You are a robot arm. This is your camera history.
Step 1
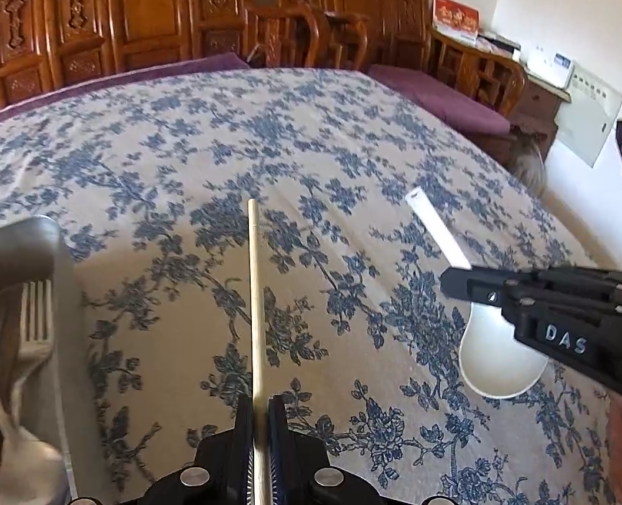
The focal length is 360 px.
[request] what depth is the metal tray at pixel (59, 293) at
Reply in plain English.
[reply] The distance between the lens and the metal tray at pixel (59, 293) is 14.9 cm.
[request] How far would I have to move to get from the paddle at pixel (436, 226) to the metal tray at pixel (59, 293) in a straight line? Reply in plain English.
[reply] The distance separating the paddle at pixel (436, 226) and the metal tray at pixel (59, 293) is roughly 22.2 cm.
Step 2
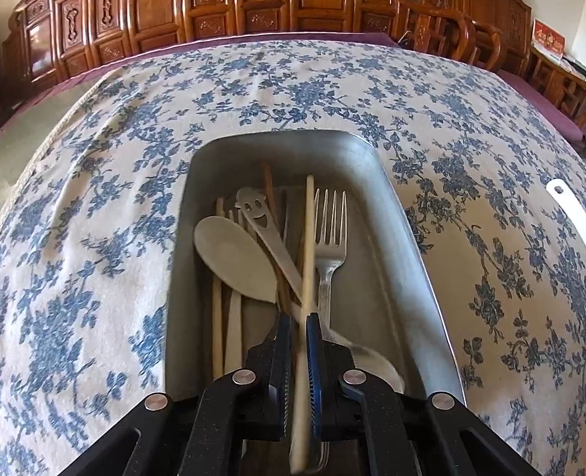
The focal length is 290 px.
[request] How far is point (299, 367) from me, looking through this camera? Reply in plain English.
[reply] Point (299, 367) has a depth from the camera of 11.8 cm.
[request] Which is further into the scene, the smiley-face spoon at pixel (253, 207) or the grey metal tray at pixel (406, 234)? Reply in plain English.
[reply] Checking the smiley-face spoon at pixel (253, 207) against the grey metal tray at pixel (406, 234), the farther from the camera turns out to be the smiley-face spoon.
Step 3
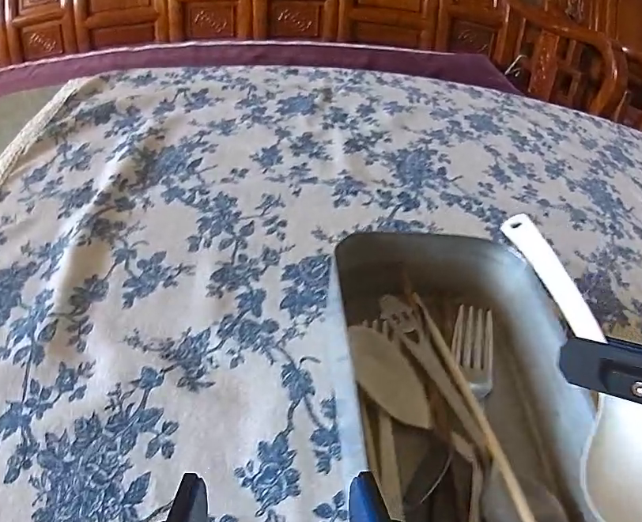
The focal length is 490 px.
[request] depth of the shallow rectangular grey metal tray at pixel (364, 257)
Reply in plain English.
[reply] The depth of the shallow rectangular grey metal tray at pixel (364, 257) is 28.5 cm.
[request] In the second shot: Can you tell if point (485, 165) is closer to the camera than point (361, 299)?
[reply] no
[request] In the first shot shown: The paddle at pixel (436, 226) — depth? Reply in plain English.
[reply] The distance from the camera to the paddle at pixel (436, 226) is 22.4 cm.
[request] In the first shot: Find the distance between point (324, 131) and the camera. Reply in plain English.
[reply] Measured from the camera, point (324, 131) is 44.0 cm away.
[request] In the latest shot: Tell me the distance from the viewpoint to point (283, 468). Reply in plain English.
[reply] The camera is separated from point (283, 468) by 21.9 cm.
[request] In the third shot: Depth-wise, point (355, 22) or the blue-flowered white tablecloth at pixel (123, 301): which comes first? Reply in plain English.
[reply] Of point (355, 22) and the blue-flowered white tablecloth at pixel (123, 301), the lower depth value goes to the blue-flowered white tablecloth at pixel (123, 301).
